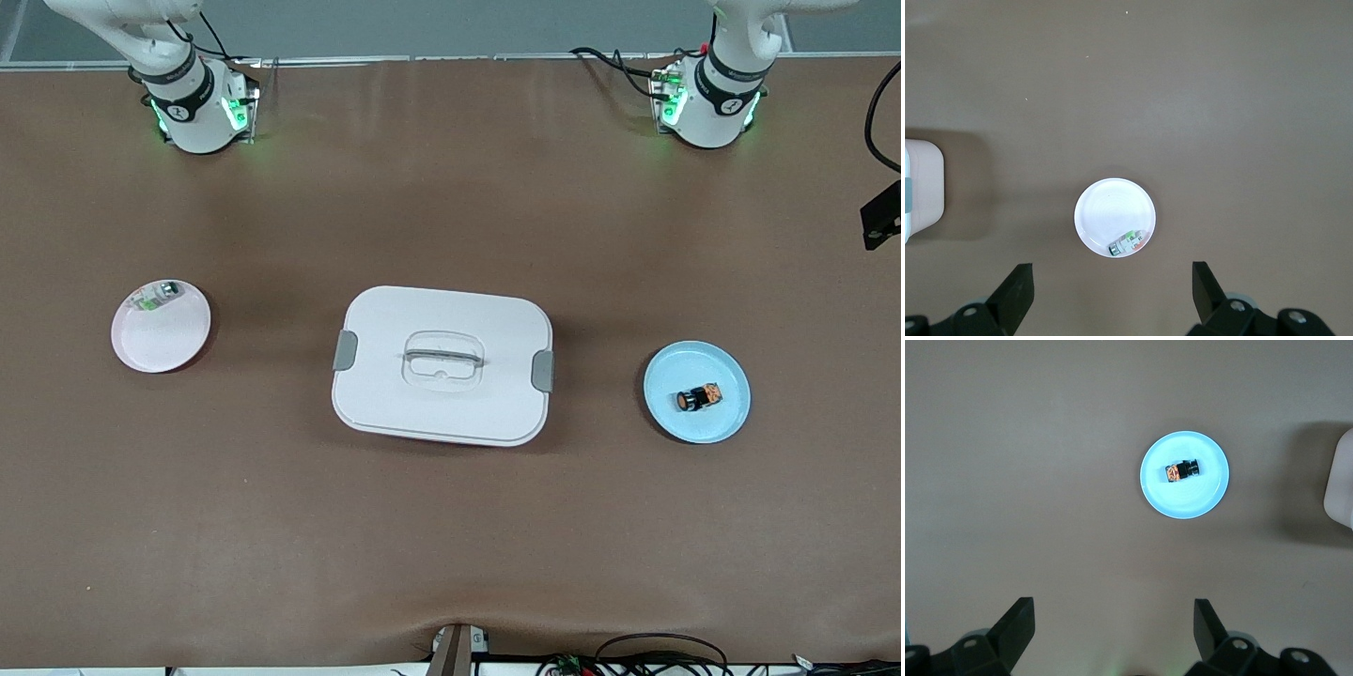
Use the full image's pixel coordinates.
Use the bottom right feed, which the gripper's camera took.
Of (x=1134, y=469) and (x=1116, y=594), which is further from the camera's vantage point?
(x=1116, y=594)

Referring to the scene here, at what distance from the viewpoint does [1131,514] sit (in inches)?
24.56

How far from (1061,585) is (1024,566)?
10.5cm

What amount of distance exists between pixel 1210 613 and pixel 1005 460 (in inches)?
24.62

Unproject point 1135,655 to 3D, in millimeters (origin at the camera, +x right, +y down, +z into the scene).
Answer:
(10, 376, 698)

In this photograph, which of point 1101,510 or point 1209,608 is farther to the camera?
point 1101,510

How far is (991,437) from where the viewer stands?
62.7cm

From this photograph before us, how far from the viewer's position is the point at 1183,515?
1.956ft

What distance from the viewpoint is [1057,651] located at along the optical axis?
2.373 ft

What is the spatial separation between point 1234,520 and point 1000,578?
59.2 cm

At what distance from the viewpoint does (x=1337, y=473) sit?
515 millimetres

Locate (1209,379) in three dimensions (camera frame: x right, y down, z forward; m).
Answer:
(0.159, -0.268, 0.549)

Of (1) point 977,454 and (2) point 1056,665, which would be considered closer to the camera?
(1) point 977,454

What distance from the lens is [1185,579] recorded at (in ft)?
2.10

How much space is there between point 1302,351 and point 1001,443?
0.66m

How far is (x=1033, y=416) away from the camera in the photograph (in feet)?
1.99

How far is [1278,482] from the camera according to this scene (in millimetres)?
573
